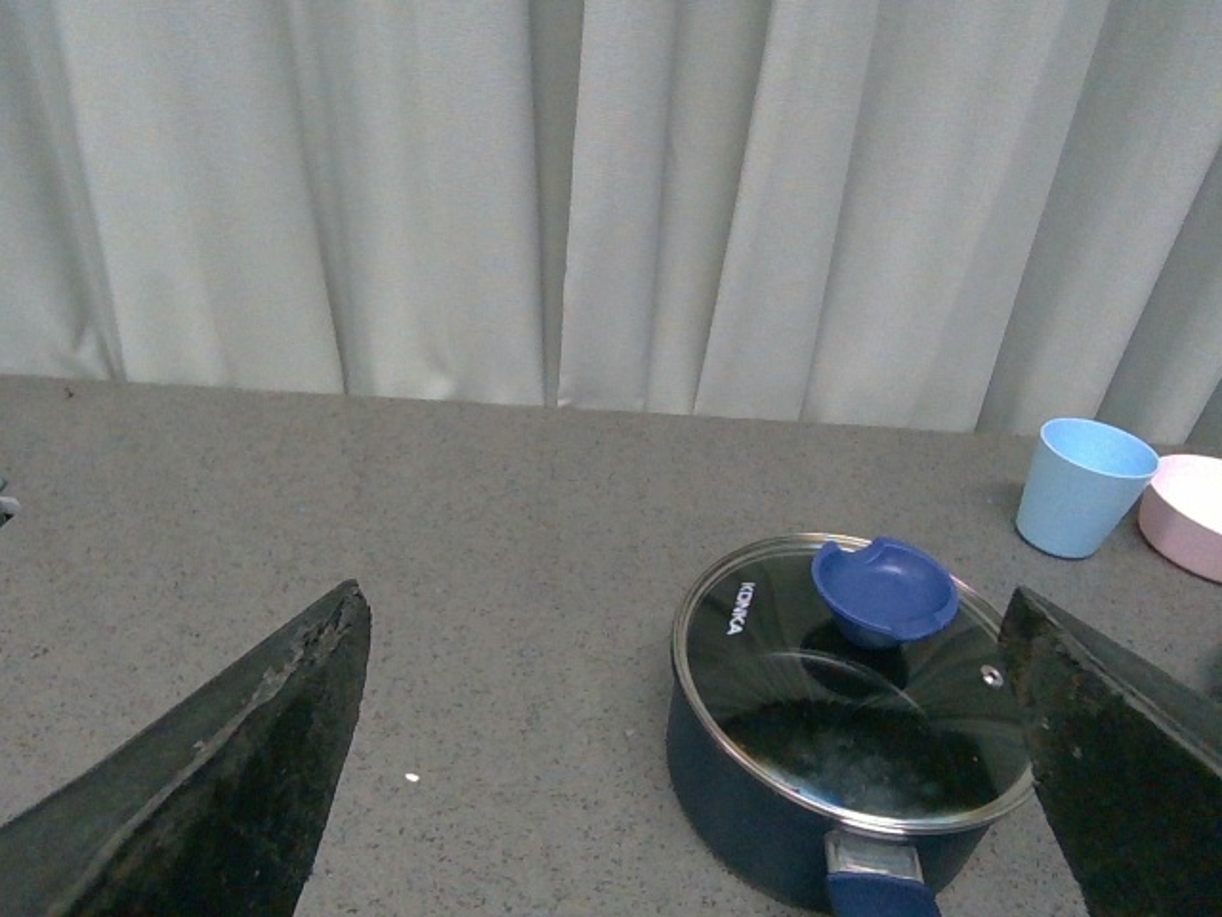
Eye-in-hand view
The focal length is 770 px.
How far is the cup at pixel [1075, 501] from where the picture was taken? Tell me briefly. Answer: About 53.4 cm.
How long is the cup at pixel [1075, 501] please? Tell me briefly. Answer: around 10.3 cm
